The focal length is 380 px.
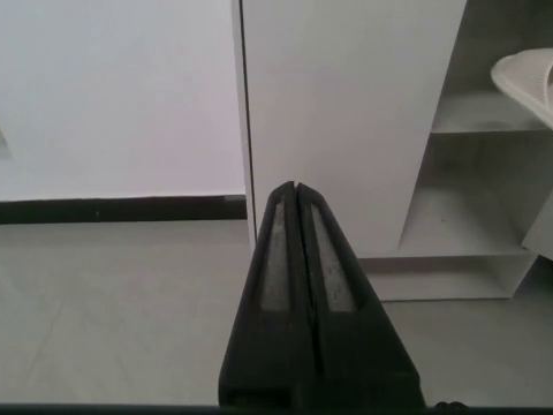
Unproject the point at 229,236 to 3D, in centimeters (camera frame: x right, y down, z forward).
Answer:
(-9.1, 5.6, 70.6)

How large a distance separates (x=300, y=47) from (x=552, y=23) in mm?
374

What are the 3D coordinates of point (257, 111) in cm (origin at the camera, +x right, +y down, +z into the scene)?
(-2.1, -9.9, 38.6)

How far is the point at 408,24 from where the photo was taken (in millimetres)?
346

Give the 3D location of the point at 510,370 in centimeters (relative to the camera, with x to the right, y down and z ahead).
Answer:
(34.0, 23.8, 54.7)

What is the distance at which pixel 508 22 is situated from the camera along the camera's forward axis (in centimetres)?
54.6

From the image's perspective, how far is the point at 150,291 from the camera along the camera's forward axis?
24.51 inches

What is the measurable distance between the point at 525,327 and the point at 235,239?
50.2cm

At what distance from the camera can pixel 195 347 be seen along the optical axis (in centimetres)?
55.3

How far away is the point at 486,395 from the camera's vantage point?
52.1cm

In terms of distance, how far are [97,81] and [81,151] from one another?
13.7cm

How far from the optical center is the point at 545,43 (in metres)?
0.506

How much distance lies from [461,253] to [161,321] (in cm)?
46.6

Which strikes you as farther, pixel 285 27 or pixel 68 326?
pixel 68 326

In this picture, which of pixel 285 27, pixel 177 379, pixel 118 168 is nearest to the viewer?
pixel 285 27

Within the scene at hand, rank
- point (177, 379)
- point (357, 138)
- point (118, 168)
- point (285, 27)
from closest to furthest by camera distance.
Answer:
point (285, 27) → point (357, 138) → point (177, 379) → point (118, 168)

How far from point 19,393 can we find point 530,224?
755 mm

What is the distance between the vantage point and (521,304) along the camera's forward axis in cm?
62.6

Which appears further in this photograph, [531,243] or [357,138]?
[531,243]

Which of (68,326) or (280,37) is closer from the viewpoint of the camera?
(280,37)

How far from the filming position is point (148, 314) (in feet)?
1.941

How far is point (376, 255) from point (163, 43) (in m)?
0.441

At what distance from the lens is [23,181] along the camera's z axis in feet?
2.214
